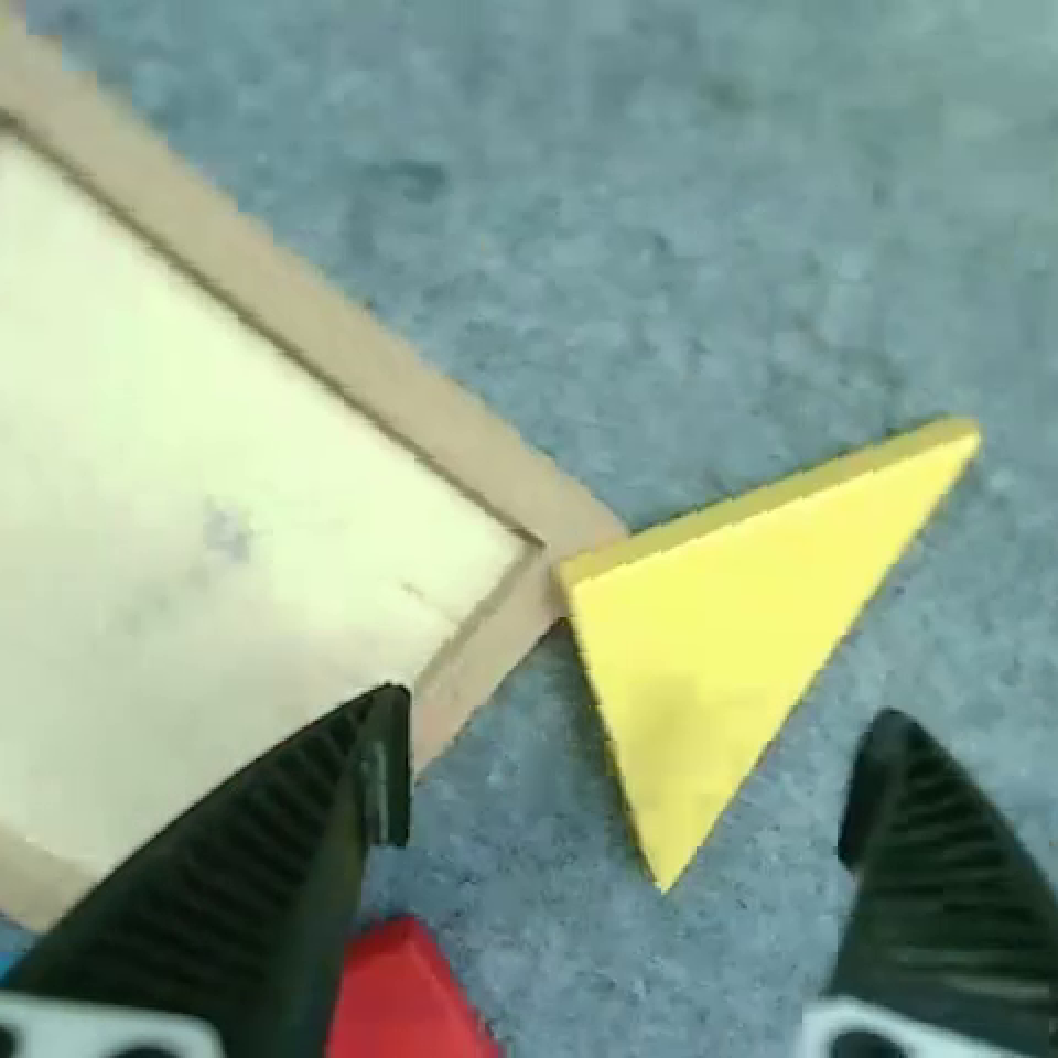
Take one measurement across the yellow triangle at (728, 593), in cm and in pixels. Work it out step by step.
Physical size ≈ 3.6 cm
Endpoints: (643, 534), (824, 660)
Apparent size = √((824 − 643)² + (660 − 534)²) = 221 px
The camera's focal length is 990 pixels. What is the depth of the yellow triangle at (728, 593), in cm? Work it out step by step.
Distance from the camera = focal length × physical size ÷ apparent size = 990 × 3.6 ÷ 221 = 16.1 cm
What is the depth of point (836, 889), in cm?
18.6
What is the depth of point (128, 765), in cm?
17.6
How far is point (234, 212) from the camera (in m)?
0.142
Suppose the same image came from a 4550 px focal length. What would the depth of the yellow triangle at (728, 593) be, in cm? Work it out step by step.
Distance from the camera = focal length × physical size ÷ apparent size = 4550 × 3.6 ÷ 221 = 74.1 cm
